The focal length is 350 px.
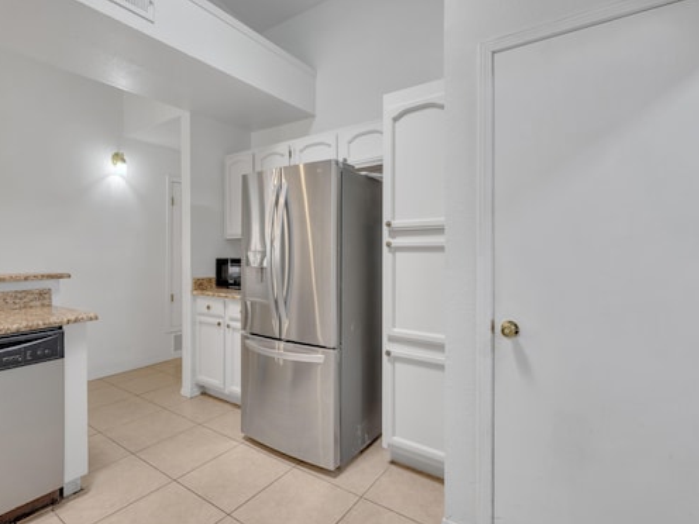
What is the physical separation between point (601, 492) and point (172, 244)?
13.7 feet

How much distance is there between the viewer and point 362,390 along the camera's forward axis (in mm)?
2208

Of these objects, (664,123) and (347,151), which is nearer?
(664,123)

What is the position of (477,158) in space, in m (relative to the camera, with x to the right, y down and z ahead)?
(0.51, -0.42, 1.40)

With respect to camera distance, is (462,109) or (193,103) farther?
(193,103)

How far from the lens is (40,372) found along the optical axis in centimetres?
167

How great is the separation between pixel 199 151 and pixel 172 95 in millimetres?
560

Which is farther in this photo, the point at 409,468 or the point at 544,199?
the point at 409,468

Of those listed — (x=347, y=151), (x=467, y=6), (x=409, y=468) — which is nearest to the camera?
(x=467, y=6)

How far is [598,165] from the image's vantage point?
1212mm

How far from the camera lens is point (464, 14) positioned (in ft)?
4.70

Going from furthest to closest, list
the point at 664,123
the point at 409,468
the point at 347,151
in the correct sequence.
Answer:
the point at 347,151 > the point at 409,468 > the point at 664,123

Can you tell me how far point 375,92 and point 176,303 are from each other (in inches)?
126

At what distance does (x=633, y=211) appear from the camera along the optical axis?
1.17 m

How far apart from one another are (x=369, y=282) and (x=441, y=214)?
66cm

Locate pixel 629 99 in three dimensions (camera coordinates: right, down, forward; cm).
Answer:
(93, -54, 116)

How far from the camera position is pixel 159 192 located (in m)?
3.96

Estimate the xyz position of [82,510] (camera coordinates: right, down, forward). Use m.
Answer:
(-1.27, 1.18, 1.72)

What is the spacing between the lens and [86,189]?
3.37 metres

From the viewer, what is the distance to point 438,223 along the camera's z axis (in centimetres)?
185

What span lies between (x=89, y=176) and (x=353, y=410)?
3.29 meters

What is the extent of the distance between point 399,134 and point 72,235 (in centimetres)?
319

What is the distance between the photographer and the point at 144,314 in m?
3.85
